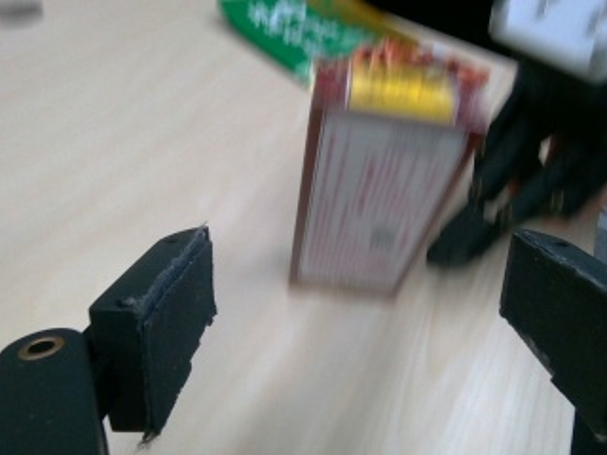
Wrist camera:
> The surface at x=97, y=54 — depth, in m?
0.352 m.
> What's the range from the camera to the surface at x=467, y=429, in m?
0.186 m.
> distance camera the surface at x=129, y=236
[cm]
23.7 cm.
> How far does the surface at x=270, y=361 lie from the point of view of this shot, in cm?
19.9 cm.
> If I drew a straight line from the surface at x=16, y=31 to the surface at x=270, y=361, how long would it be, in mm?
365 mm.
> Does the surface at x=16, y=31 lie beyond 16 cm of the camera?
Yes.
